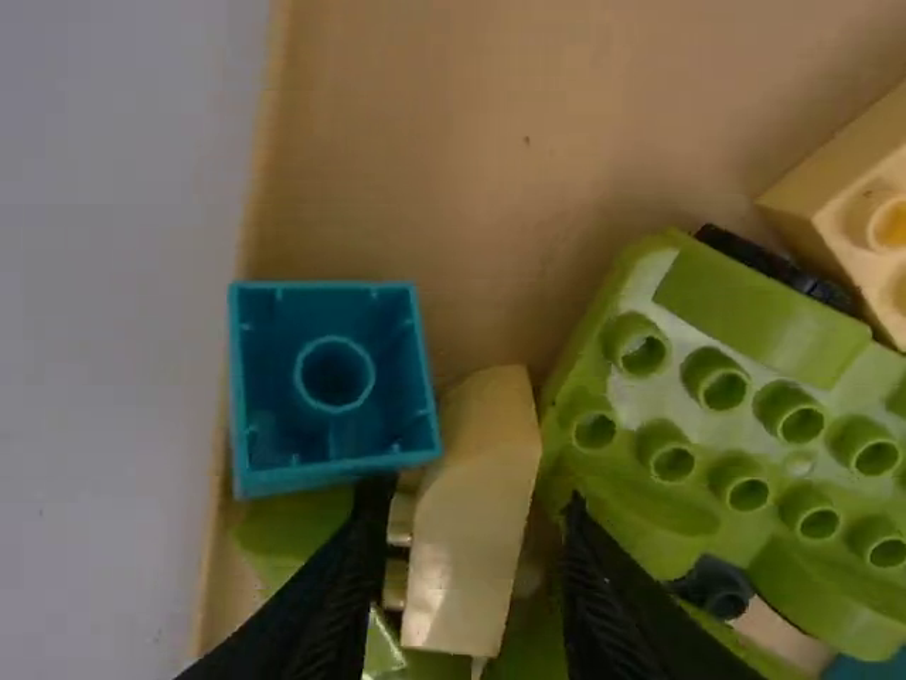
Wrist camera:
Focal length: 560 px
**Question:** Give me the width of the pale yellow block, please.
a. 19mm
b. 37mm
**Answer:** a. 19mm

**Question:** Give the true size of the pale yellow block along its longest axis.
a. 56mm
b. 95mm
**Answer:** a. 56mm

